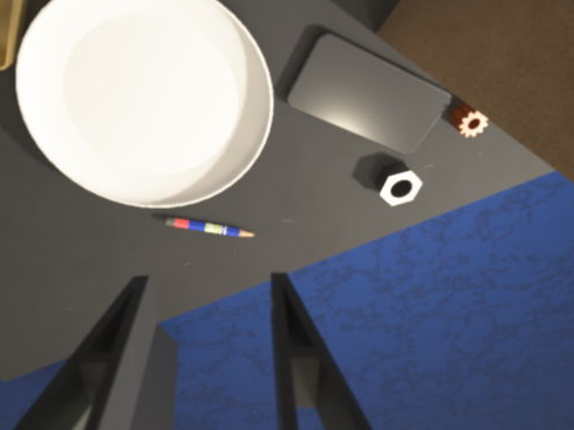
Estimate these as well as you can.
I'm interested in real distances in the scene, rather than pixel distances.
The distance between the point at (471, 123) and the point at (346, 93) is 5.3 inches.
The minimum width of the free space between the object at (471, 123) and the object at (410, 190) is 2.3 inches.
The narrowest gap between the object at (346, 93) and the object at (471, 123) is 0.4 inches.
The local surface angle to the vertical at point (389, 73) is 89°.
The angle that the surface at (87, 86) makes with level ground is 0°.
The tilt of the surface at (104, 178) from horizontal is 24°.
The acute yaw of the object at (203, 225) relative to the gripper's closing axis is 18°.
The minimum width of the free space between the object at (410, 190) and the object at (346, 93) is 0.5 inches.
